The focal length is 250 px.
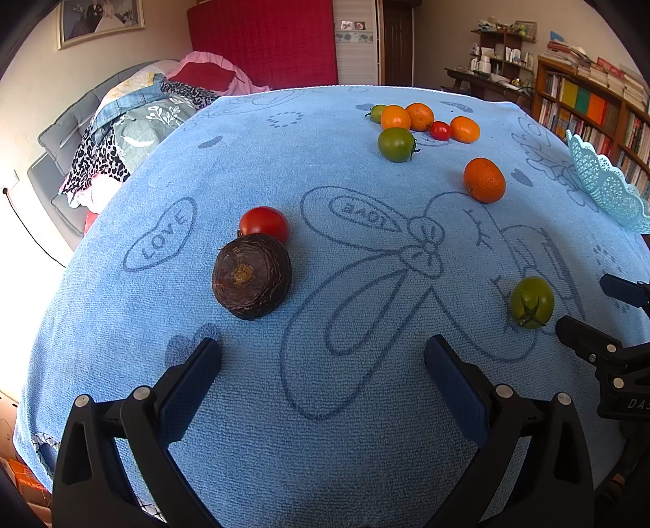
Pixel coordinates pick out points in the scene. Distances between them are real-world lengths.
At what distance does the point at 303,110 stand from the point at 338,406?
1.215 ft

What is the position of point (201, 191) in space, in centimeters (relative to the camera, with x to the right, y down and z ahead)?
(-10.7, -6.8, 19.5)

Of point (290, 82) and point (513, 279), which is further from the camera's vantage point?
point (290, 82)

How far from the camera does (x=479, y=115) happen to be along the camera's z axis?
1.081ft

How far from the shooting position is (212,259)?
145mm

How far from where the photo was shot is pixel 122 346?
4.19 inches

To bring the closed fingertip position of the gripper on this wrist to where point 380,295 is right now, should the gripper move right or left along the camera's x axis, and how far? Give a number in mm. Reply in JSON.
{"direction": "right", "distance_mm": 30}

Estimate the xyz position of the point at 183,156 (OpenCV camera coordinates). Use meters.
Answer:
(-0.172, -0.139, 0.253)

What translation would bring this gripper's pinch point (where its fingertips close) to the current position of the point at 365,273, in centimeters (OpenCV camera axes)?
(2.4, -3.2, 0.6)

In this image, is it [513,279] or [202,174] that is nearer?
[513,279]

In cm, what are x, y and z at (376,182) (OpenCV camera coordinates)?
(4.4, -7.0, 19.2)

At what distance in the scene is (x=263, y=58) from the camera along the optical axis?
209.8 cm

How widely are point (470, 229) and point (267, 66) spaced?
3181mm

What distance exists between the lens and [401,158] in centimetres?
20.3

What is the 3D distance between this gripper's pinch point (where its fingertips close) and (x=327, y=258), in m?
0.04

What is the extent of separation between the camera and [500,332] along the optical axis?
0.357 feet

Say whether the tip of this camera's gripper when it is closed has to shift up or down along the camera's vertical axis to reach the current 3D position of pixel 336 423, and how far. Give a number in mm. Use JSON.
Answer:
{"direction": "down", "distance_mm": 29}

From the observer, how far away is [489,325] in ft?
0.37

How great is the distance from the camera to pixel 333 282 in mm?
133

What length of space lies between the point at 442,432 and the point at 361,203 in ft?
0.50

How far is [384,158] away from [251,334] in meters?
0.20

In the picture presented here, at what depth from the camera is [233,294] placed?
10.7 centimetres

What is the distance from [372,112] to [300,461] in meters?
0.34

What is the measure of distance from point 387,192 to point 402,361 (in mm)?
128

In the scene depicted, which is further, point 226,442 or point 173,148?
point 173,148

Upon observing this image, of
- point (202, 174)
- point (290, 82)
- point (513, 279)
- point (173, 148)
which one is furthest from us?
point (290, 82)

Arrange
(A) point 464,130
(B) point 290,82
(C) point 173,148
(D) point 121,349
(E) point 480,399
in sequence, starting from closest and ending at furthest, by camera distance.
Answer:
(E) point 480,399 → (D) point 121,349 → (A) point 464,130 → (C) point 173,148 → (B) point 290,82
